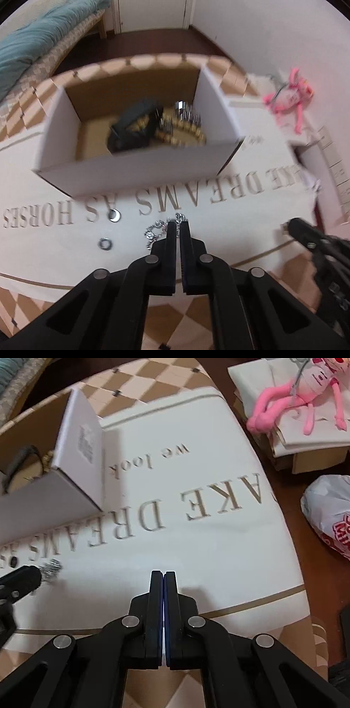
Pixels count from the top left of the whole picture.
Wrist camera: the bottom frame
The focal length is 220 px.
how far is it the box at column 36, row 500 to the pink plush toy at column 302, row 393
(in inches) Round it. 28 inches
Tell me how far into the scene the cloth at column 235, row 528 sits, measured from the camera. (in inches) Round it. 6 inches
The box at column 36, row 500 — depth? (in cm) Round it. 15 centimeters
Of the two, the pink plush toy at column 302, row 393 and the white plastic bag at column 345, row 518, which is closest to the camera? the white plastic bag
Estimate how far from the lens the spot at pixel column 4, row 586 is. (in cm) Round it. 11 centimeters
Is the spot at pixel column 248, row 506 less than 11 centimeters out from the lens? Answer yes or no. no
